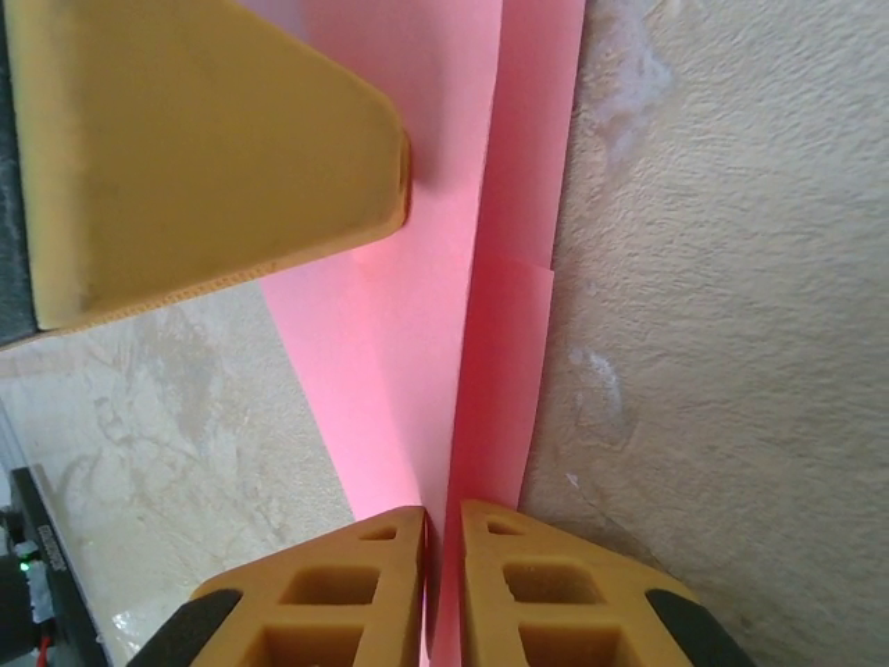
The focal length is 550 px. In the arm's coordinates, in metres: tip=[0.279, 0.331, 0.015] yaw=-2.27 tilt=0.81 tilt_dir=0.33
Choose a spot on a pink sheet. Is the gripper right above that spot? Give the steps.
Pink sheet: at (414, 332)
Spot straight below the gripper: (445, 527)
Gap right in the picture ~ -0.006 m
Gap up in the picture ~ 0.032 m
Picture right, in the arm's axes = (cos(yaw), sin(yaw)) = (cos(-2.27), sin(-2.27)) = (-0.644, -0.765)
Picture up, in the arm's axes = (-sin(yaw), cos(yaw)) = (0.765, -0.644)
Move = gap right * picture right + gap up * picture up = -0.006 * (-0.644, -0.765) + 0.032 * (0.765, -0.644) = (0.028, -0.016) m
Target = tip + move = (0.279, 0.331) + (0.028, -0.016) = (0.307, 0.315) m
Length of the move = sqrt(0.028**2 + (-0.016)**2) = 0.032 m
Lined up (within 0.02 m)? 0.032 >= 0.02, so no
